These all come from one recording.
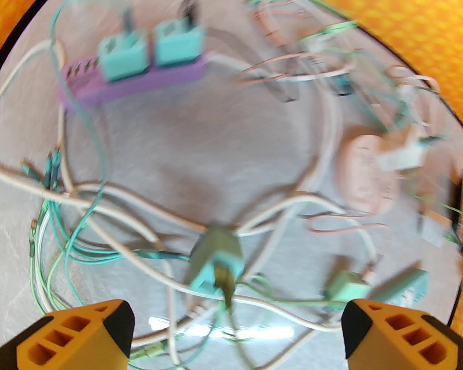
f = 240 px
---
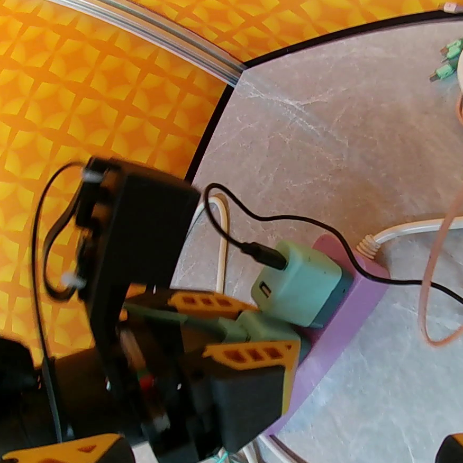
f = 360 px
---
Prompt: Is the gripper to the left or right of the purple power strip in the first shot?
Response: Right

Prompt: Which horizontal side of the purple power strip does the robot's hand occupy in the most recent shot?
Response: Left

